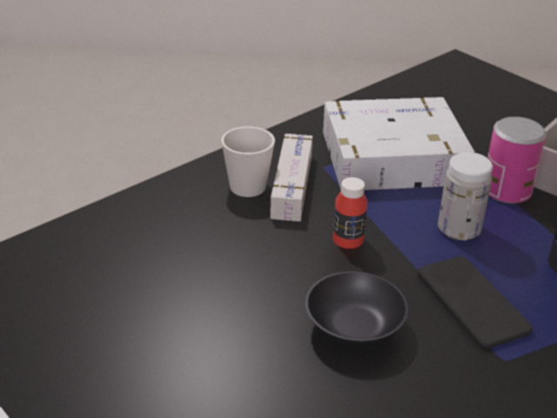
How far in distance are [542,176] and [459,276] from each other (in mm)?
274

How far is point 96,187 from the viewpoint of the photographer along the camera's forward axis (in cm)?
275.2

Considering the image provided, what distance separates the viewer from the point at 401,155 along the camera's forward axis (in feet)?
4.048

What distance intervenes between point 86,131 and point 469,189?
2169mm

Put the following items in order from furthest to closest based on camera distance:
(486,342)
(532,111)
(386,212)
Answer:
(532,111) → (386,212) → (486,342)

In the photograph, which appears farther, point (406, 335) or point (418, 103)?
point (418, 103)

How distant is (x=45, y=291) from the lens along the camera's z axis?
1.062 meters

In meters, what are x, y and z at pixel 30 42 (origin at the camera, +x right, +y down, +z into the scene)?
(-1.078, -0.725, 3.635)

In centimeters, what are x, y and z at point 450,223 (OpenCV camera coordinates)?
(23.7, 2.0, 115.1)

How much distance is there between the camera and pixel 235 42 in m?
3.570

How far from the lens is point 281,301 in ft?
3.464

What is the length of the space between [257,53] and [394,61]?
1.937ft

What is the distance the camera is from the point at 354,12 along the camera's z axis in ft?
11.344

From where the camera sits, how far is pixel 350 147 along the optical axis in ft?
4.096

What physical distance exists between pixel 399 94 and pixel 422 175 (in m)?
0.302

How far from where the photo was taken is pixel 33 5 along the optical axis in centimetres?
353.5

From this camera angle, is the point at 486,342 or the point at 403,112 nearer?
the point at 486,342

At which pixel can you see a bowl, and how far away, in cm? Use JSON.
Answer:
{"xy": [356, 307], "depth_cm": 104.4}

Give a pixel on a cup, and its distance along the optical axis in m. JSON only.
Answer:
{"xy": [247, 165], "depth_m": 1.200}
